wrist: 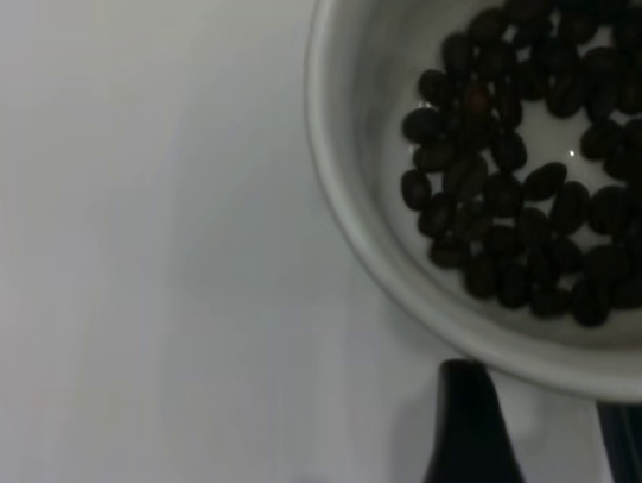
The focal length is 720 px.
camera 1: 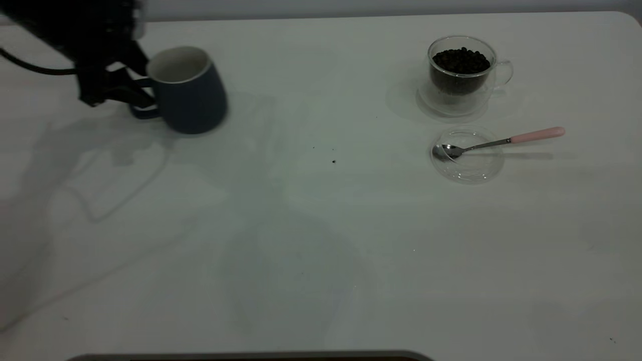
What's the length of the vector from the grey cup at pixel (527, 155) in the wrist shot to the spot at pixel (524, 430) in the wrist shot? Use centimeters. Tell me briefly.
7.3 cm or so.
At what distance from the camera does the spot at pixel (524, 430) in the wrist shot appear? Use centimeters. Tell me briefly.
About 19.2 cm from the camera.
